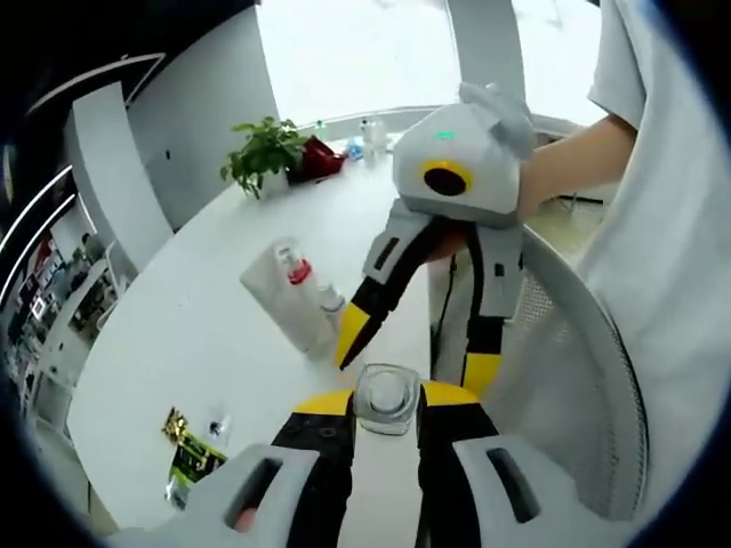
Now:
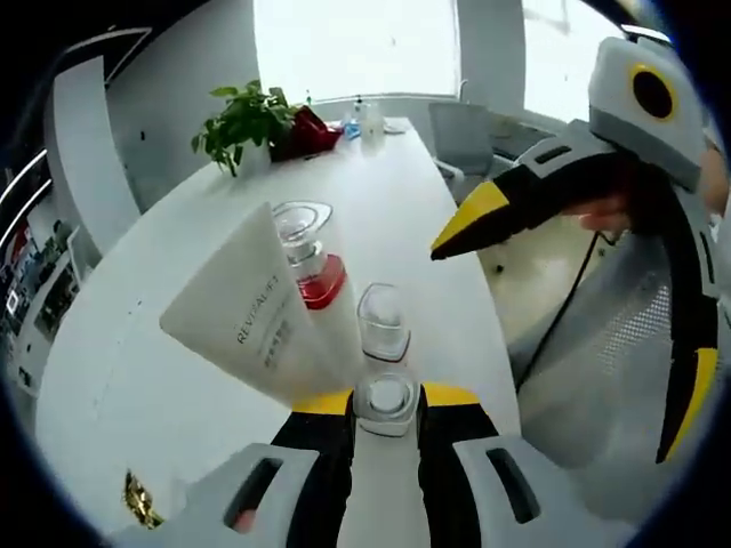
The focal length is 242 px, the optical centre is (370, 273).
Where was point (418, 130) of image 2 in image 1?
hidden
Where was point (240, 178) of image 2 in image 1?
[263, 200]
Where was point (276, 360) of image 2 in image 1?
[277, 300]
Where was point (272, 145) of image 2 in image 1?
[288, 170]
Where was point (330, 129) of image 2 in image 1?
[336, 155]
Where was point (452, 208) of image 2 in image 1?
hidden
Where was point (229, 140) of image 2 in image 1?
[251, 170]
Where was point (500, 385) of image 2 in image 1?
[421, 343]
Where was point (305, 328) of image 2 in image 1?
[291, 291]
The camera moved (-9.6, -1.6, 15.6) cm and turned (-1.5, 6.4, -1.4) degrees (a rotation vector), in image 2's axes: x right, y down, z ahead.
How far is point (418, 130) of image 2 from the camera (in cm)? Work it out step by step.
Match in image 1: hidden, so can't triangulate
Depth by eye: about 184.9 cm
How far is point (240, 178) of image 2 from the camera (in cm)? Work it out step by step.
Match in image 1: (263, 200)
Lens distortion: too large to triangulate
Depth by eye: about 71.0 cm
